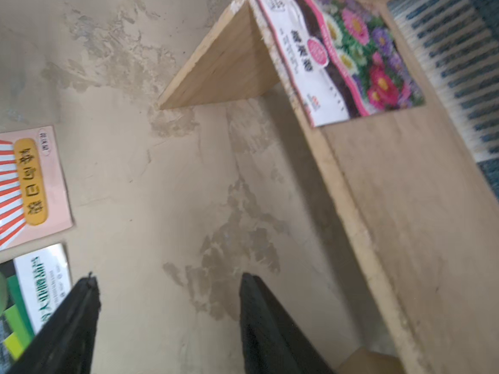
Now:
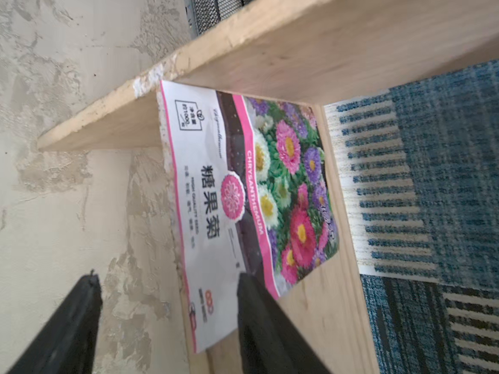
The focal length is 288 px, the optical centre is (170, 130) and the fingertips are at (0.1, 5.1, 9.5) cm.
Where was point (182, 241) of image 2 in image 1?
[288, 70]
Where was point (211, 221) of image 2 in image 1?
[306, 61]
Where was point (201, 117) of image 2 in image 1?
[282, 4]
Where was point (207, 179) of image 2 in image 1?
[296, 38]
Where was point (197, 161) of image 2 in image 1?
[287, 27]
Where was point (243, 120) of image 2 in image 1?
[313, 6]
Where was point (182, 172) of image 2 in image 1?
[279, 33]
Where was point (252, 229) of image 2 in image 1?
[337, 73]
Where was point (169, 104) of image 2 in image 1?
out of view
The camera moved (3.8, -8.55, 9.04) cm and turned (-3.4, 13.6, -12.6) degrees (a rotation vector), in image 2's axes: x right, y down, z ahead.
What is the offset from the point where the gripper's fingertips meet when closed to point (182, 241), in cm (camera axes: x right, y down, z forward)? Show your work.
Same point in image 1: (288, 70)
Lens distortion: small
Corrected for the turn = (288, 70) rotated by (3.4, -13.6, 12.6) degrees = (226, 75)
Shift in y = 75 - 241 = -166 px
Pixels from centre = 75 - 130 = -55 px
Depth = (focal length * move down - pixels from centre * move ahead) / shift = (288 * (-8.55) - (-55) * 9.04) / (-166) = (-2462.4 - (-497.2)) / (-166) = -1965.2 / (-166) = 11.8 cm
Right of the camera ~ 0.5 cm
Down from the camera ~ 4.2 cm
Offset = (right, down, depth) - fingertips = (0.5, 4.2, 11.8) - (0.1, 5.1, 9.5) = (0.4, -0.9, 2.3) cm
Is that point where the fingertips would close? no
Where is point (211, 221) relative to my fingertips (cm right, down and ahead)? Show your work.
Same point in image 1: (306, 61)
Lens distortion: small, but non-square pixels can throw off triangulation
Depth ~ 14.2 cm
Right of the camera ~ 2.1 cm
Down from the camera ~ 4.2 cm
Offset = (right, down, depth) - fingertips = (2.1, 4.2, 14.2) - (0.1, 5.1, 9.5) = (2.0, -0.9, 4.7) cm
Is that point where the fingertips would close? no
